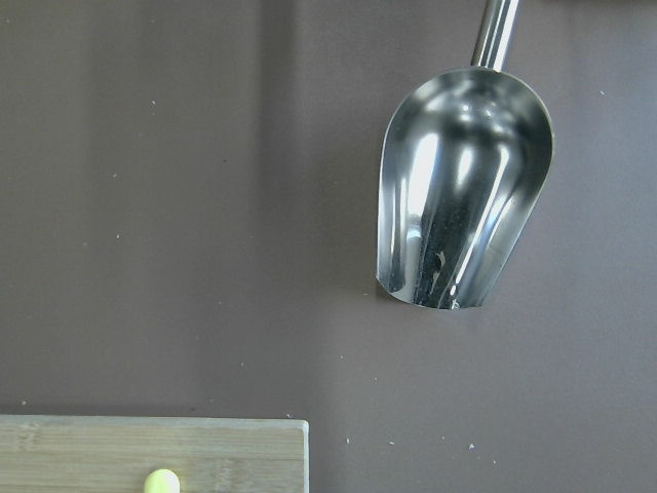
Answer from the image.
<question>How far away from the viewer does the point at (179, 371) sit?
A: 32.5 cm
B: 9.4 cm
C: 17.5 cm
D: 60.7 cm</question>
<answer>A</answer>
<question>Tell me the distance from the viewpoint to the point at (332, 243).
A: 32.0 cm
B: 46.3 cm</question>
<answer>A</answer>
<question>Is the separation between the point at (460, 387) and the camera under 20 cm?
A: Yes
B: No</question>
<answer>B</answer>
